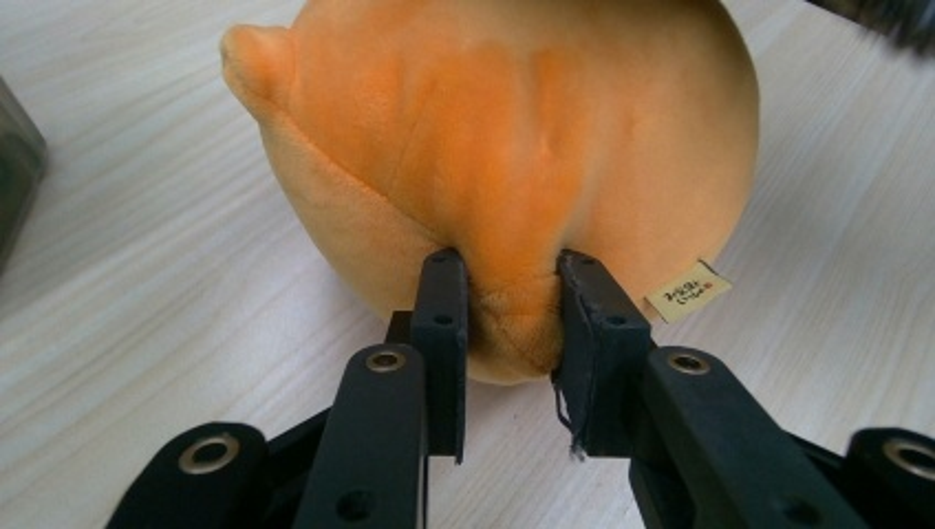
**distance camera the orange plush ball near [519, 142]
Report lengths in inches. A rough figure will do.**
It's 4 in away.

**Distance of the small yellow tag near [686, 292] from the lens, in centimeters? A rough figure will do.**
About 12 cm.

